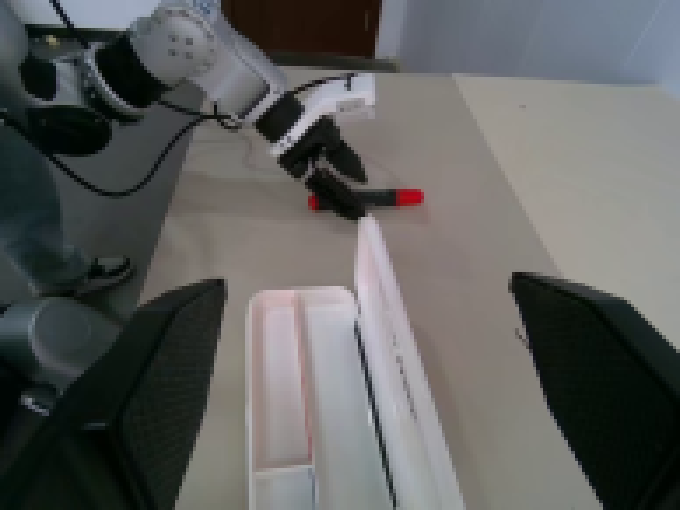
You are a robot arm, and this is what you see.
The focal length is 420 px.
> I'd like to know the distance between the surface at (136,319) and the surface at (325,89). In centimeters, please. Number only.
33.1
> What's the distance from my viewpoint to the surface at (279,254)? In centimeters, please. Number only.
39.1
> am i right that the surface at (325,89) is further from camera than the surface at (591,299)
yep
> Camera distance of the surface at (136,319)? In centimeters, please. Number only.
7.3
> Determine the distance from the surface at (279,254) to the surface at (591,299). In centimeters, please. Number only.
33.0
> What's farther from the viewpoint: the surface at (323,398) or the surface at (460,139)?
surface at (460,139)
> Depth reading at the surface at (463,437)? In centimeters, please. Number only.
28.3
